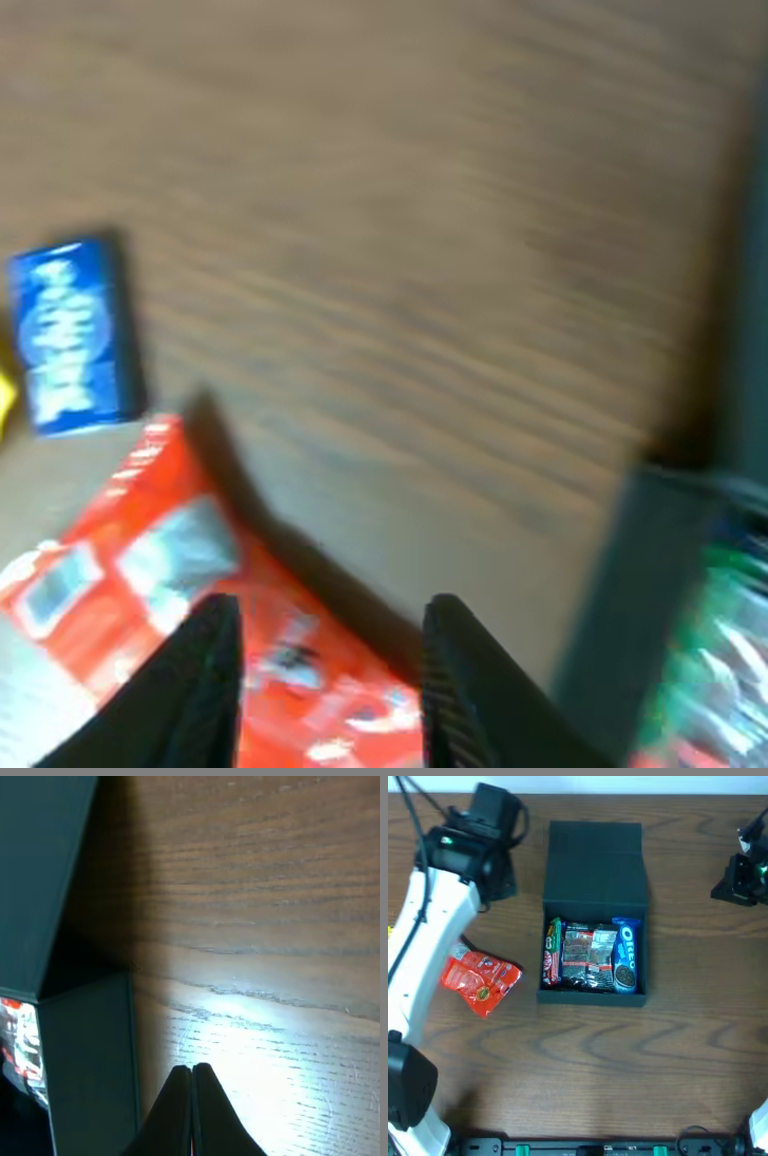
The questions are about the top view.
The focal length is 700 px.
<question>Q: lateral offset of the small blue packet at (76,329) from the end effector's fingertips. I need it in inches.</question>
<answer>From here, 4.0 in to the left.</answer>
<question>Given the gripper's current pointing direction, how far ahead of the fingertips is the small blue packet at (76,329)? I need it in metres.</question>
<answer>The small blue packet at (76,329) is 0.193 m ahead.</answer>
